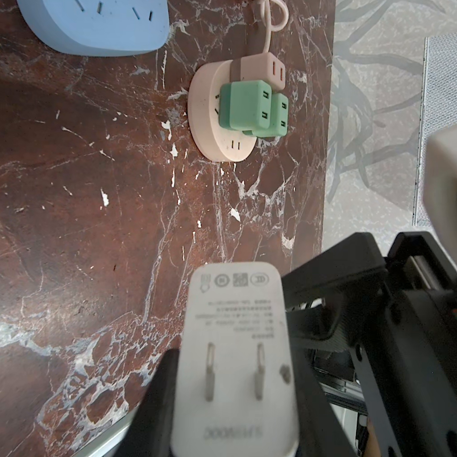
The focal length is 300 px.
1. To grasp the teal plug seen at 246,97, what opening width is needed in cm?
5.0
